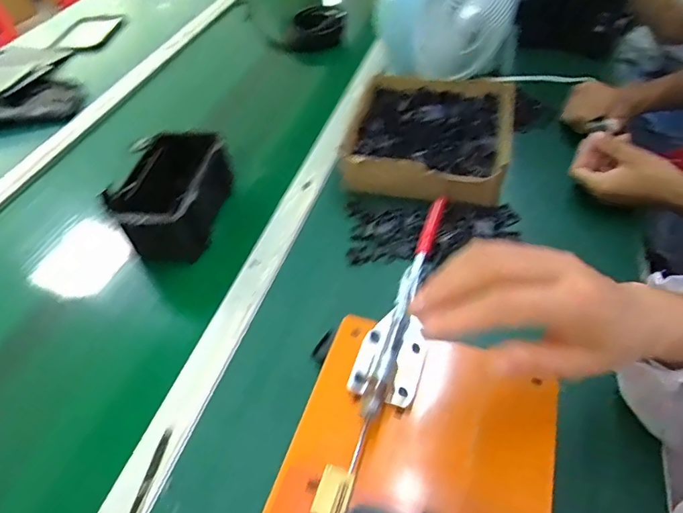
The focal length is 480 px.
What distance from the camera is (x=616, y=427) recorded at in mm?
410

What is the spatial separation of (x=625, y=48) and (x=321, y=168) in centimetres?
78.1

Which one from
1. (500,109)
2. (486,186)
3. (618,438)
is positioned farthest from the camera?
(500,109)

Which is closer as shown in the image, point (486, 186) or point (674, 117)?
point (486, 186)

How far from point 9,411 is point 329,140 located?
1.26 metres

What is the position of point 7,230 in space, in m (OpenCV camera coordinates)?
(-0.904, -0.070, 1.300)

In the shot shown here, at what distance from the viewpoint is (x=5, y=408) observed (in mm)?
1315

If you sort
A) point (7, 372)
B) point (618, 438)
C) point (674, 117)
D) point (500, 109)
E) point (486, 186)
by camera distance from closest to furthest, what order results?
point (618, 438), point (486, 186), point (500, 109), point (674, 117), point (7, 372)

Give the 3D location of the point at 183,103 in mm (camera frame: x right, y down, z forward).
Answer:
(-340, -330, 1032)

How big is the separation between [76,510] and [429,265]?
133.4cm

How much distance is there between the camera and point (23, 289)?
4.427 ft

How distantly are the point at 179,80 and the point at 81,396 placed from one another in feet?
3.17

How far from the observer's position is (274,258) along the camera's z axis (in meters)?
0.57

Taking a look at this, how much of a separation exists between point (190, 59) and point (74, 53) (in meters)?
0.27

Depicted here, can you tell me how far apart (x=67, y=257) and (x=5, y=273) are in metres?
0.16

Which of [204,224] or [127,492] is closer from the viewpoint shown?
[127,492]

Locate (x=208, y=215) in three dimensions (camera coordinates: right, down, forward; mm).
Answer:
(-165, -51, 595)

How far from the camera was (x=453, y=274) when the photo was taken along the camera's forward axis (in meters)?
0.28

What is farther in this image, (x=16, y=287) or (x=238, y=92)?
(x=16, y=287)

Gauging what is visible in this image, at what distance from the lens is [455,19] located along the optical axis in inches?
27.84

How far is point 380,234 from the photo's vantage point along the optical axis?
585 mm

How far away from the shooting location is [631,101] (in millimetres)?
690

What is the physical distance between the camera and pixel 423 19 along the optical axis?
693mm
